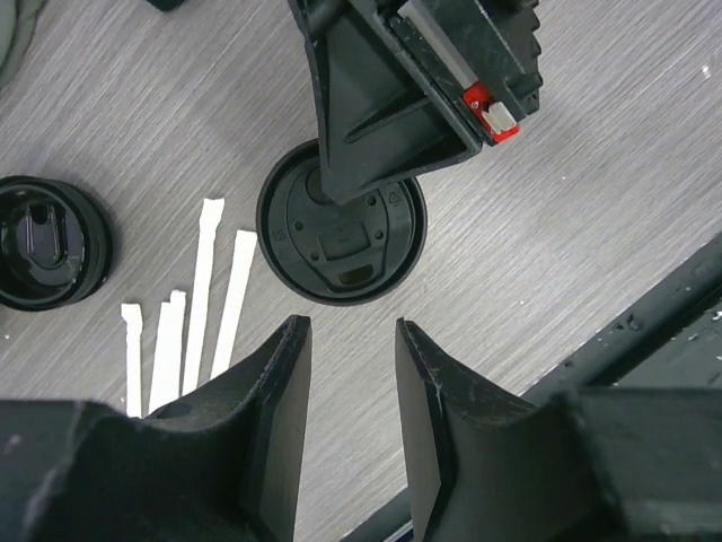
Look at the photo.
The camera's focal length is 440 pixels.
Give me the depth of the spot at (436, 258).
0.324 m.
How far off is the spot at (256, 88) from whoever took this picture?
0.302 m.
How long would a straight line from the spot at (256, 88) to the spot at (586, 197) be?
0.242 m.
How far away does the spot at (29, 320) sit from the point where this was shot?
0.345 m.
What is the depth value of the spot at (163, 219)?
0.324 m.
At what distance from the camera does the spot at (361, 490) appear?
0.369 m.
